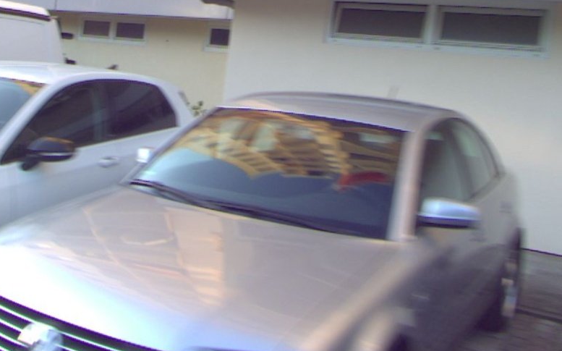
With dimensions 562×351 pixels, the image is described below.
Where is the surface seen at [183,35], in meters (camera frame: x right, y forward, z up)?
(-2.00, 14.25, 2.75)

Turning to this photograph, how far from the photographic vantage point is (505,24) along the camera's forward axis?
8.03 metres

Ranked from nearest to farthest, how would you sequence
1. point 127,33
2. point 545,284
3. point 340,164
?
point 340,164
point 545,284
point 127,33

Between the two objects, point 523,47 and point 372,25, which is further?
point 372,25

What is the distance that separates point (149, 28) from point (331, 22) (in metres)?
6.89

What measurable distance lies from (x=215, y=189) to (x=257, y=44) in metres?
4.94

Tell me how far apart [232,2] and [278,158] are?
622 cm

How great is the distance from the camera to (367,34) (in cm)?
860

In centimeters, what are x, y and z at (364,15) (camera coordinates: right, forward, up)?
(98, 864, 185)

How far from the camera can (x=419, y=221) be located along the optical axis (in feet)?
10.4

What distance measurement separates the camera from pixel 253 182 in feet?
15.1

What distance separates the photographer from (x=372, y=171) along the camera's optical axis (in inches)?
205

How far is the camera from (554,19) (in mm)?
7767

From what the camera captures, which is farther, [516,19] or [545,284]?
[516,19]

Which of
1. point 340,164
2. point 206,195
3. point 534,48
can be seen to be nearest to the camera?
point 206,195

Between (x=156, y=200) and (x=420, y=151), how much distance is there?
126cm

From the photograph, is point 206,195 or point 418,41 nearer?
point 206,195

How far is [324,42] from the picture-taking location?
28.7 ft

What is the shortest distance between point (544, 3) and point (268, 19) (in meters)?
3.17

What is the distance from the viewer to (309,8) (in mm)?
8761

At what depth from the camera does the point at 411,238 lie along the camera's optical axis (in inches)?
122

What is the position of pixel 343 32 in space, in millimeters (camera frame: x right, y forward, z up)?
(745, 8721, 1675)

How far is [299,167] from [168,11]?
9.68 metres
